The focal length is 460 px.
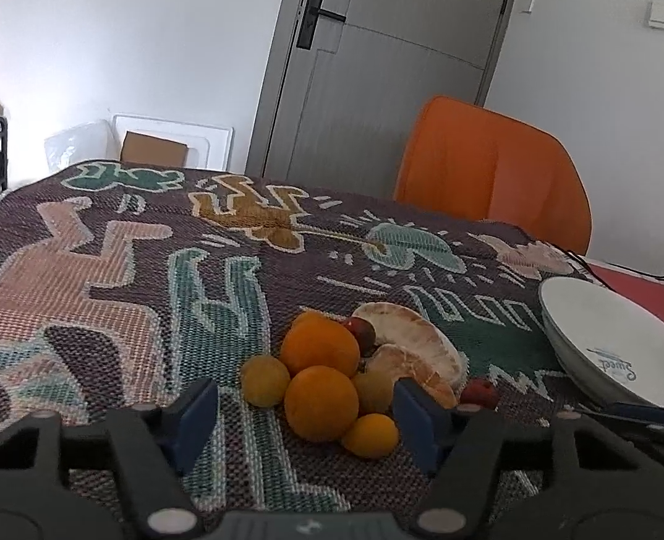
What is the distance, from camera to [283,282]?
1.125 feet

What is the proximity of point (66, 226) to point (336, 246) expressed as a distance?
0.796ft

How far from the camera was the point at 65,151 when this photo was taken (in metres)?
1.377

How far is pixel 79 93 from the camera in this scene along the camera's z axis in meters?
1.456

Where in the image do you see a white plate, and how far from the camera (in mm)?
[629,346], 389 mm

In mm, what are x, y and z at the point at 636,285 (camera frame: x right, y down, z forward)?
(501, 23, 636)

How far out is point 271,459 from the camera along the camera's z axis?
20.2cm

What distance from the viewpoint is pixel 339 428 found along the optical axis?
212mm

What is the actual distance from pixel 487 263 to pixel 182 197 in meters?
0.329

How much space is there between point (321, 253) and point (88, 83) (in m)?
1.532

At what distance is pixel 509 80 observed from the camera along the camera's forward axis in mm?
1603

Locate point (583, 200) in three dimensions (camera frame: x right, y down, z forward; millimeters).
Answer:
(548, -152, 887)

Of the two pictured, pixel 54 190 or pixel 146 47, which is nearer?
pixel 54 190

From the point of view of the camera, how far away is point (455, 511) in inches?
2.45

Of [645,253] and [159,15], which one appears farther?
[159,15]

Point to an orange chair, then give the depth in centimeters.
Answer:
[493, 167], 89.9 centimeters

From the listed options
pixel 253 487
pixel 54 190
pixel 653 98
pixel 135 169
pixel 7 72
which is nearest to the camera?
pixel 253 487

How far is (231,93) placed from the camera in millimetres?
1589

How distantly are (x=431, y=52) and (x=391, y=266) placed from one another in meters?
1.527
